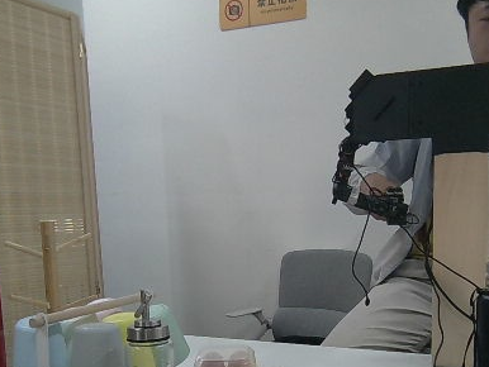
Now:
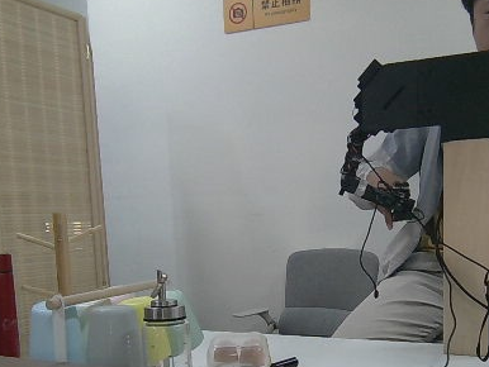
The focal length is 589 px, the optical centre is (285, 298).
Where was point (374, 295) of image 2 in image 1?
[365, 302]
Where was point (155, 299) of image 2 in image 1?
[138, 319]
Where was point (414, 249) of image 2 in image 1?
[406, 257]
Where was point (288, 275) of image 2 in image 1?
[281, 275]
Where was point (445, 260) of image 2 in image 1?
[434, 273]
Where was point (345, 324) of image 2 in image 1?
[335, 331]
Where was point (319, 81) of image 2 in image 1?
[315, 81]
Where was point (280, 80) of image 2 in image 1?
[276, 79]
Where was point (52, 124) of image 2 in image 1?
[44, 124]
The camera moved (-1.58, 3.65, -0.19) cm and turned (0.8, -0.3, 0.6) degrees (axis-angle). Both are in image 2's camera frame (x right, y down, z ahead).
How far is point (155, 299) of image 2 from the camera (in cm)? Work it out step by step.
In image 1: (138, 319)
Lens distortion: small
With the camera's turn undone = (138, 319) rotated by (-0.8, 0.3, -0.6) degrees = (141, 329)
Disparity in y = 329 - 299 = 30 px
Pixels from centre = 329 - 298 = 31 px
Depth = (focal length * move down - pixels from centre * move ahead) / disparity = (589 * 3.65 - 31 * (-0.19)) / 30 = (2149.85 - (-5.89)) / 30 = 2155.74 / 30 = 71.9 cm
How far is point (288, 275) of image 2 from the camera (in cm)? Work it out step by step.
In image 1: (281, 275)
Lens distortion: small
With the camera's turn undone = (281, 275) rotated by (-0.8, 0.3, -0.6) degrees = (284, 283)
Disparity in y = 283 - 275 = 8 px, too small to triangulate
Estimated depth ≈ 253.5 cm
